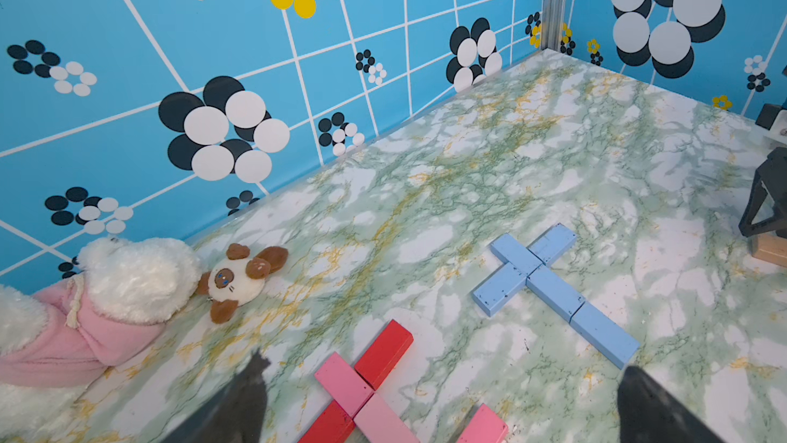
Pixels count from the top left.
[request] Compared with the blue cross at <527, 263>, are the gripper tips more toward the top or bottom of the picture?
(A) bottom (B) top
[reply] (A)
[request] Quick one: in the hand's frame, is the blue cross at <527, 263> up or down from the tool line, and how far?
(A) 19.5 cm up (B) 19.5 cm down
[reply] (B)
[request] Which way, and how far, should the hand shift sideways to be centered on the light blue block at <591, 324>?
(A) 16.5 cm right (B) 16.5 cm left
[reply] (A)
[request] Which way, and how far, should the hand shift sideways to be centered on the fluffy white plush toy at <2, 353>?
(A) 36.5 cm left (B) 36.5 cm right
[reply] (A)
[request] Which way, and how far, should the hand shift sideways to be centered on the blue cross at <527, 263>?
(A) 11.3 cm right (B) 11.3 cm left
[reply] (A)
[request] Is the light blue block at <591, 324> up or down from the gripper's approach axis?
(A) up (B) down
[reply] (B)
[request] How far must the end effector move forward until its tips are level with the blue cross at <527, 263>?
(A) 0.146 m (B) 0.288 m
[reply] (B)
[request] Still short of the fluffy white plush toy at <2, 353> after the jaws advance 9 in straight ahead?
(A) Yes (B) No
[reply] (B)
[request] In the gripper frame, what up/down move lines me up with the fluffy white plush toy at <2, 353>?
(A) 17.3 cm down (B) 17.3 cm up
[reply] (A)
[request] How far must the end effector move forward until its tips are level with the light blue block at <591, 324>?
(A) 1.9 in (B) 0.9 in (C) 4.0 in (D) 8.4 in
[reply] (D)
